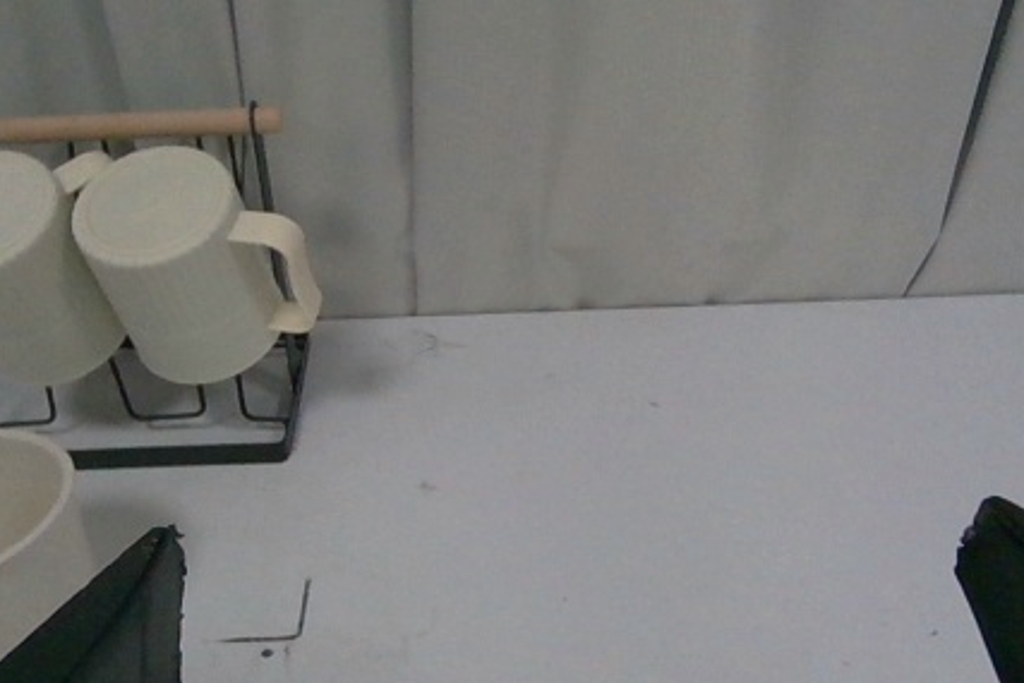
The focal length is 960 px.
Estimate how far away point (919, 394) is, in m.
0.56
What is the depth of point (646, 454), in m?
0.52
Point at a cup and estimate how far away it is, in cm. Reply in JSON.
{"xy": [176, 252], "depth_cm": 41.5}
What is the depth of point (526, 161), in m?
0.57
